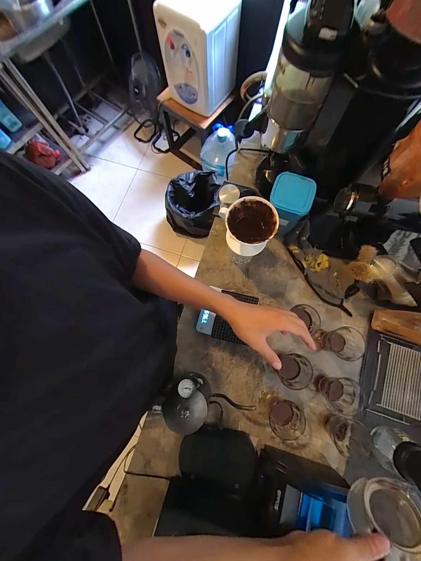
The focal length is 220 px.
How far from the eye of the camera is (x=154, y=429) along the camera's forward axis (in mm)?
555

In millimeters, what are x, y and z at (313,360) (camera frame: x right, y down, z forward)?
(279, 217, 586)

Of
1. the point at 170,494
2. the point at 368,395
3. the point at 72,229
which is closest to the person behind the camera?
the point at 72,229

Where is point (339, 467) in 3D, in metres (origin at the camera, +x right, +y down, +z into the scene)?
(0.312, 0.452, 0.524)

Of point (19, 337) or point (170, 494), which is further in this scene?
point (170, 494)

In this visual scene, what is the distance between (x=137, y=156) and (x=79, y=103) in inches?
22.10

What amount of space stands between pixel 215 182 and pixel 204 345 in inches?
43.31

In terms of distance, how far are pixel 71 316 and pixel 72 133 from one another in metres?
2.118

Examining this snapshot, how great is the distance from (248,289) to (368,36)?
0.528m

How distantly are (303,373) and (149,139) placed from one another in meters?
1.903

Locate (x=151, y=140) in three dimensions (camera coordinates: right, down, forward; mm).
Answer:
(-477, -1140, 1768)

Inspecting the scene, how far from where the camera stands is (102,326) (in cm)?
23.3

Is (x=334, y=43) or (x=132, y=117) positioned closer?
(x=334, y=43)

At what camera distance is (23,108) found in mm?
1292

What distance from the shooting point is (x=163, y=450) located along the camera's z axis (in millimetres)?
541

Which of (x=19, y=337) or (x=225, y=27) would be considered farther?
(x=225, y=27)

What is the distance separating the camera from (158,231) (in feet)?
5.546

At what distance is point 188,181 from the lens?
1367 mm

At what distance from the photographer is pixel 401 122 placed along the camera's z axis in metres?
0.397

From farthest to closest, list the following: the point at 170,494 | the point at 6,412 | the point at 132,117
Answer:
the point at 132,117 > the point at 170,494 > the point at 6,412

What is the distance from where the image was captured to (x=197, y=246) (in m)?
1.647

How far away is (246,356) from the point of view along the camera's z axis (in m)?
0.592

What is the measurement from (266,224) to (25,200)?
42.1 cm
